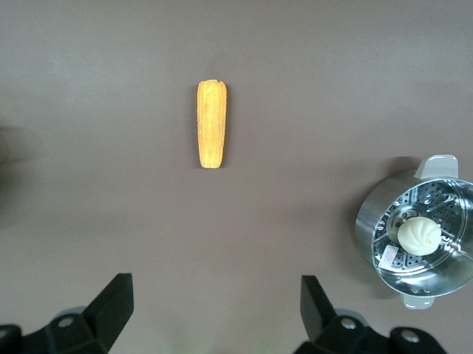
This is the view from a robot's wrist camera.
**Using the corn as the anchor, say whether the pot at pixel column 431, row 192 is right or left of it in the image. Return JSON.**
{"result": "right"}

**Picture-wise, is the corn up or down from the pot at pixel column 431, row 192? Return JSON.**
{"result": "up"}

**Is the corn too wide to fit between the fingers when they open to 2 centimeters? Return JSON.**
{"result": true}

